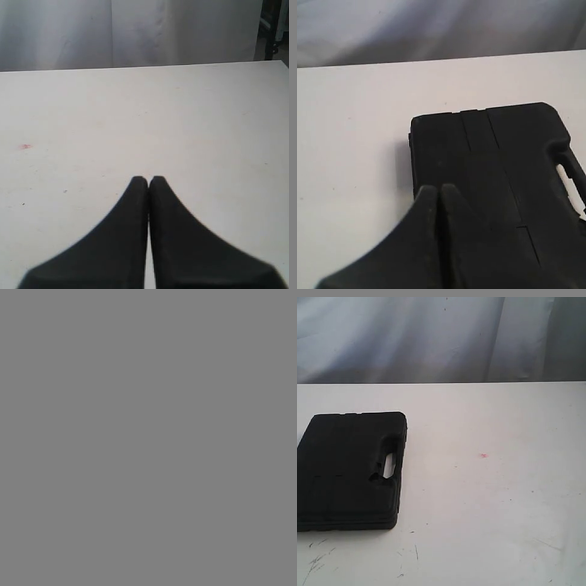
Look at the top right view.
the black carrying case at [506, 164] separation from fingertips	284 mm.
